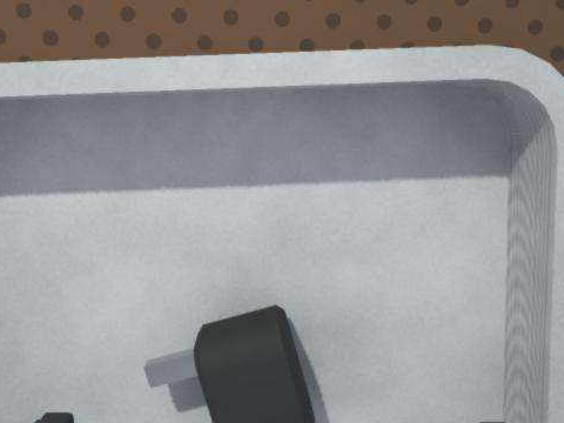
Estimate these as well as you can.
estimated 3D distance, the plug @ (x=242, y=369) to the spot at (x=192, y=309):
3.0 cm
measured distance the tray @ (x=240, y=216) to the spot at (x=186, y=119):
3.0 cm
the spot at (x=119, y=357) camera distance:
18.0 cm
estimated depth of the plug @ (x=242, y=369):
15.6 cm
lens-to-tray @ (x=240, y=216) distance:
17.5 cm
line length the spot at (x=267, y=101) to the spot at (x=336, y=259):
4.8 cm
